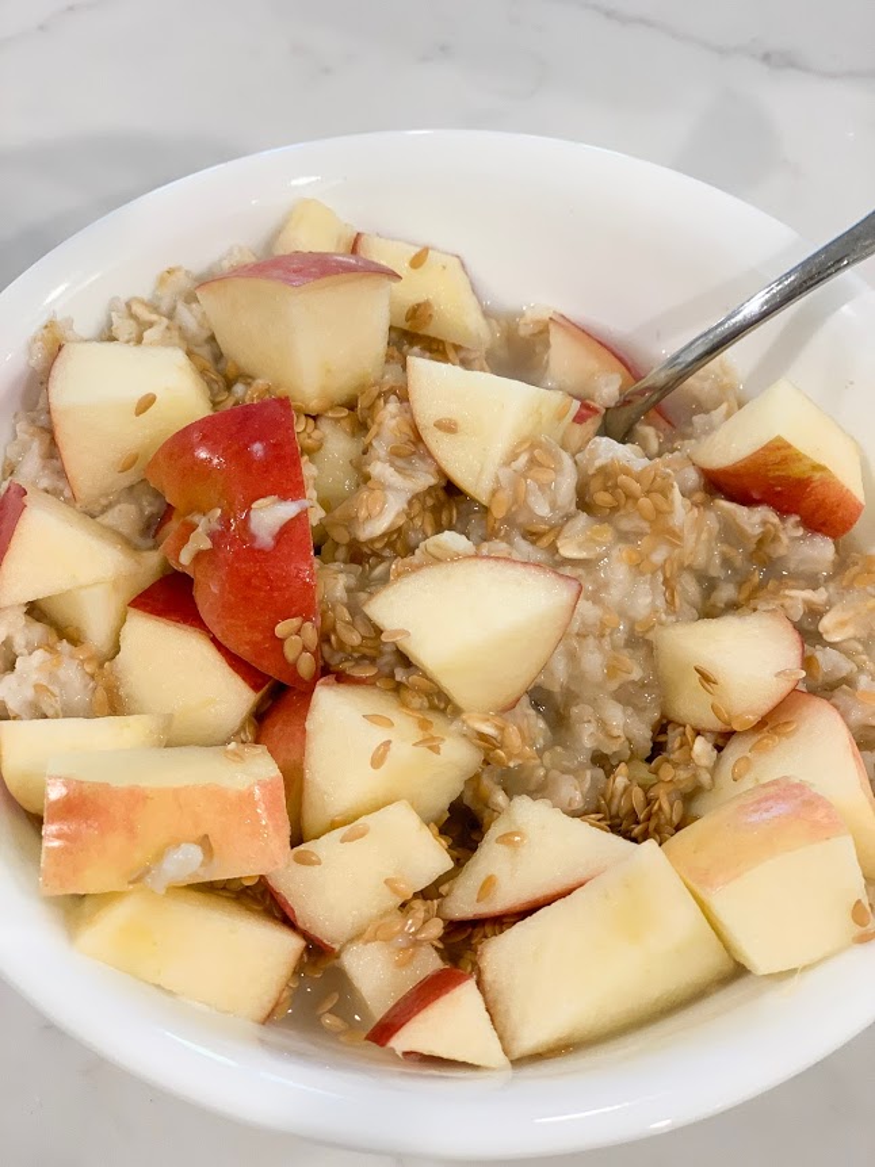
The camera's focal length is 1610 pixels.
Question: Is the width of the apple slice with red skin at [236, 536] above 0.009 meters?
Answer: yep

Question: From the image, estimate how long the apple slice with red skin at [236, 536] really is. (Unit: metres)
Answer: ~0.041 meters

